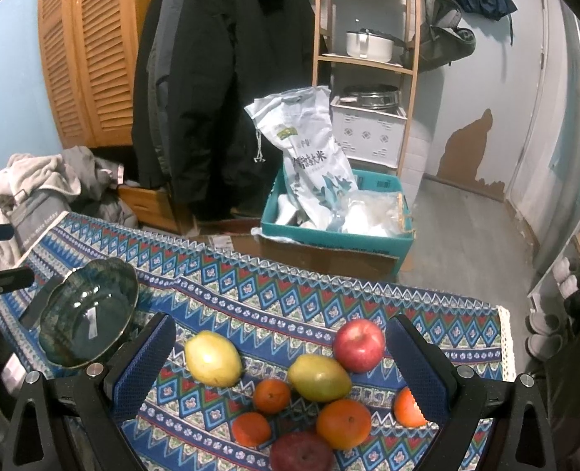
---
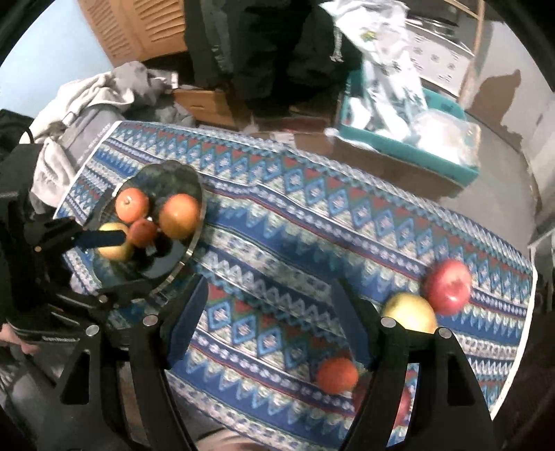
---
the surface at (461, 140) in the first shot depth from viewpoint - 1235 millimetres.
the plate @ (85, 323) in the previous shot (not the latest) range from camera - 347 millimetres.
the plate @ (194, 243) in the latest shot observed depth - 245 millimetres.
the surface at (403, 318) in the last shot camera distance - 183 millimetres.
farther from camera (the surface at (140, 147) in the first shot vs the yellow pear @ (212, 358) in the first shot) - The surface at (140, 147) in the first shot.
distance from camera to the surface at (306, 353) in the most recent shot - 225 millimetres.
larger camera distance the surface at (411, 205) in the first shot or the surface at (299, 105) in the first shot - The surface at (411, 205) in the first shot.
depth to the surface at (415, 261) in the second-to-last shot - 967 millimetres.
